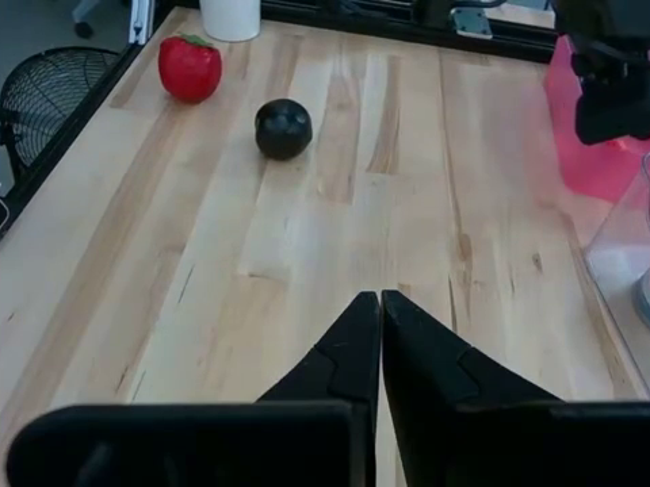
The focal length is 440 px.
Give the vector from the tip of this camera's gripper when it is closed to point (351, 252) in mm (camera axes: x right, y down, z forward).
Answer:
(7, -10, 269)

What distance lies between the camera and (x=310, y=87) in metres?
0.524

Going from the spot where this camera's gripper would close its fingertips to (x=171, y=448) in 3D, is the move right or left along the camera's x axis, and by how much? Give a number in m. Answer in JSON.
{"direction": "left", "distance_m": 0.028}

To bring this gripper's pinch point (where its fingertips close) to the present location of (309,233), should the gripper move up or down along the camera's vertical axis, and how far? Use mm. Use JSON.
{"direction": "up", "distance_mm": 27}

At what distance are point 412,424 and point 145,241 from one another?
334 mm

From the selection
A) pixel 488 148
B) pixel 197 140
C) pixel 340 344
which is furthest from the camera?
pixel 488 148

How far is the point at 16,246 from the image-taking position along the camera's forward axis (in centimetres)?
35.3

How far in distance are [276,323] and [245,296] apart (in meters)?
0.033

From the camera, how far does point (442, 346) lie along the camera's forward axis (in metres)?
0.074

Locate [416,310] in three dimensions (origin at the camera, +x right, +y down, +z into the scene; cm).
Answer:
(1.9, 1.4, 9.2)

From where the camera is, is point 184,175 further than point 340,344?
Yes

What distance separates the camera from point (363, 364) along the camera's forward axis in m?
0.069

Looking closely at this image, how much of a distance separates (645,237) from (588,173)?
10.5 centimetres

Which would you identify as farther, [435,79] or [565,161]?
[435,79]

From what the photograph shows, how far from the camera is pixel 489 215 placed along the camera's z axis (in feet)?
1.372

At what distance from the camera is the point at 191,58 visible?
44.9cm

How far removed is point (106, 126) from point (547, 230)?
447 mm

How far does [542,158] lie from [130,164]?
42.9cm

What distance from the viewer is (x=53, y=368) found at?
29.8 cm

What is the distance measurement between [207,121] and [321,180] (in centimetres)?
14.4

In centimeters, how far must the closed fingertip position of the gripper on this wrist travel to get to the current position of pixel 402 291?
25.4

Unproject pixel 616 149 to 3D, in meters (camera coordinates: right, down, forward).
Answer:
(0.271, -0.087, 0.393)

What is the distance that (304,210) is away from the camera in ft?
1.322

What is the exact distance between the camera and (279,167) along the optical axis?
435 millimetres

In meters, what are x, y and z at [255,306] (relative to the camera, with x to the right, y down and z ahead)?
(-0.052, 0.048, 0.338)

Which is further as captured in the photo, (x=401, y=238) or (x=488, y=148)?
(x=488, y=148)

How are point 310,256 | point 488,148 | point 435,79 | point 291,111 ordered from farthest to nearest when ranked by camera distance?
point 435,79
point 488,148
point 291,111
point 310,256
